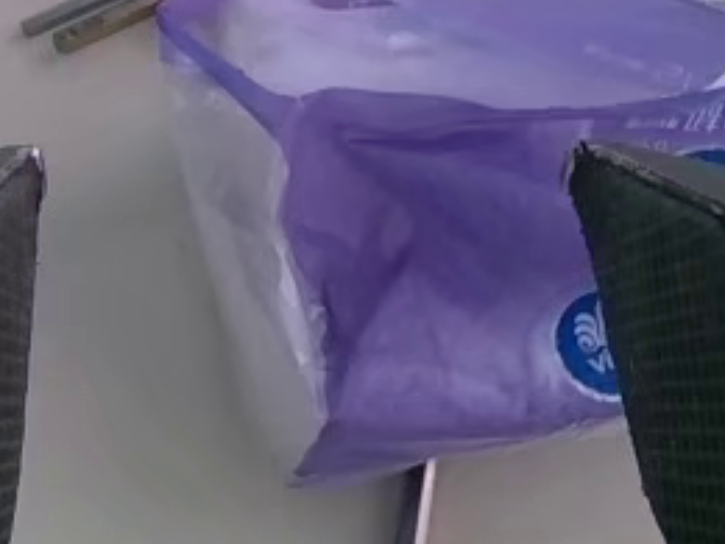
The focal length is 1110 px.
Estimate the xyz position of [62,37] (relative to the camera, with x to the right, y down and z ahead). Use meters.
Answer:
(-0.068, -0.053, 0.242)

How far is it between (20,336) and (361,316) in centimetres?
10.1

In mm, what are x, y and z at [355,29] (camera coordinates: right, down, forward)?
(-1, -40, 184)

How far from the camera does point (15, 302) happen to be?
83 millimetres

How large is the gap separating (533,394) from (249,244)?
50 millimetres

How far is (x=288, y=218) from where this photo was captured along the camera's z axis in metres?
0.176

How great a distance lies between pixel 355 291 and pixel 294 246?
13 mm

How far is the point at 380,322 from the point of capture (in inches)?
7.17

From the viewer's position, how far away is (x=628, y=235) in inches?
3.83

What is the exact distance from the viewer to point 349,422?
0.176 m

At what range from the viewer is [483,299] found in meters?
0.187

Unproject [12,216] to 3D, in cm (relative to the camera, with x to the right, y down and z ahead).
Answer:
(-2.7, -0.4, 8.4)

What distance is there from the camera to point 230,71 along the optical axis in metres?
0.175

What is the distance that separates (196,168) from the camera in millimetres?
190

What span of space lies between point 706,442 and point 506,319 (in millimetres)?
101

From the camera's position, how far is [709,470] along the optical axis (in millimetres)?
85
